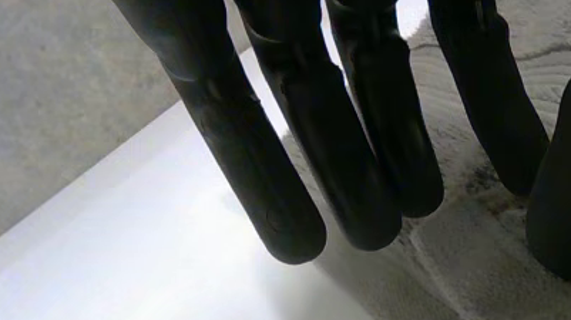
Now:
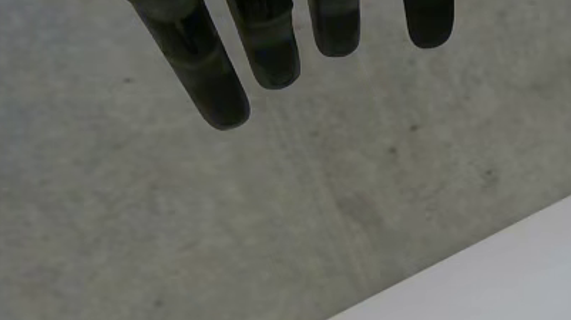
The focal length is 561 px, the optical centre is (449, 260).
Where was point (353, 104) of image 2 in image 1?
out of view
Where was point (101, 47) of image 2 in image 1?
out of view
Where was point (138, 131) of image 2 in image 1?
out of view
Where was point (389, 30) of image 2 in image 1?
out of view
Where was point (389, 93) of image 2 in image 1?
out of view
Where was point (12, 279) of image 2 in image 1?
out of view
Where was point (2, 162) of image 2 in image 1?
out of view
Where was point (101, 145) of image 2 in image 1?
out of view
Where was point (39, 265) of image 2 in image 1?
out of view
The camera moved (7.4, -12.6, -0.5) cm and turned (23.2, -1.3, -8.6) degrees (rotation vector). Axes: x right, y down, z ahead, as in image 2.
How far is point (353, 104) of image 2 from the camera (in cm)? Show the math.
In image 1: out of view, so can't triangulate
Depth: about 65.5 cm
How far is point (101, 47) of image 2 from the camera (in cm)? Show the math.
In image 1: out of view, so can't triangulate
Depth: about 54.3 cm
